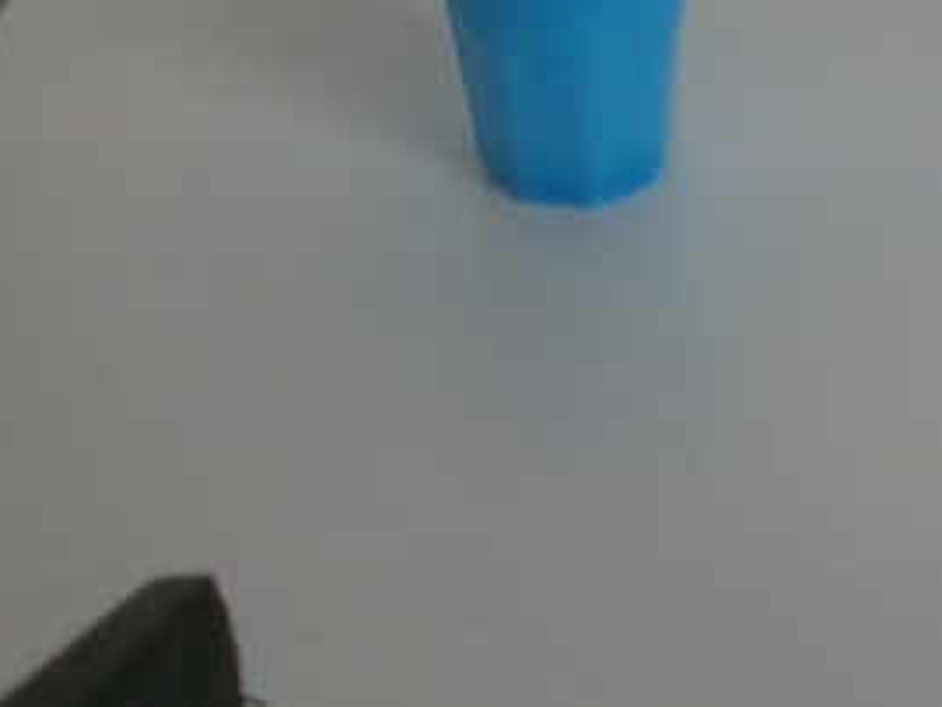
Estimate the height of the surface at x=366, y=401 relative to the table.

0.0 cm

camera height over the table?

23.0 cm

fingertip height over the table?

13.4 cm

